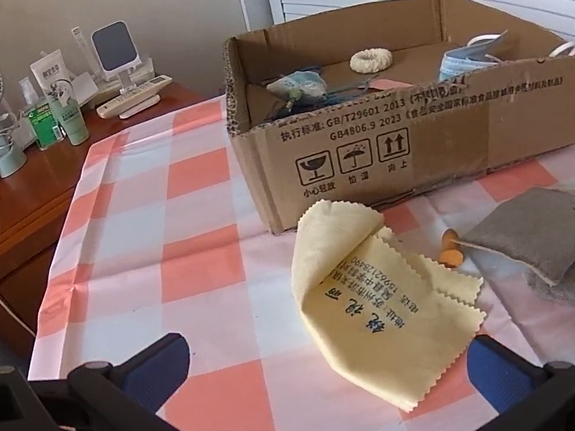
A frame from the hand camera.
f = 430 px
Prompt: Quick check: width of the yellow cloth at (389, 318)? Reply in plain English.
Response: About 9.7 centimeters.

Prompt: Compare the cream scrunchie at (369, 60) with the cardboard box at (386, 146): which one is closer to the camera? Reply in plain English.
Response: That would be the cardboard box.

